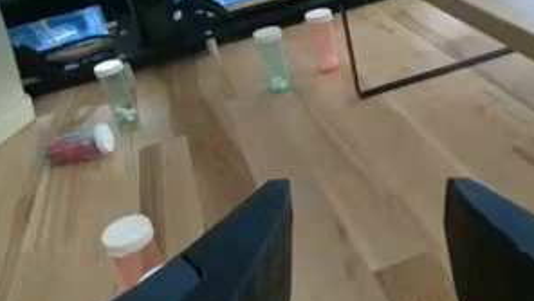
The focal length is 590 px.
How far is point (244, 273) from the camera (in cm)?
6.9
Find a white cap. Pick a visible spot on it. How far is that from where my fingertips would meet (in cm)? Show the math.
Where the fingertips would meet: at (379, 201), depth ≈ 10.9 cm
White cap: at (127, 235), depth ≈ 30.4 cm
Forward = object depth − fingertip depth = 30.4 − 10.9 = 19.5 cm
Right of the fingertips ≈ -11.3 cm
Down from the fingertips ≈ 5.1 cm
Distance = √(forward² + right² + down²) = √(19.5² + (-11.3)² + 5.1²) = 23.1 cm
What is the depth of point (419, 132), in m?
0.46
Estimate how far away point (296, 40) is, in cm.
70.1
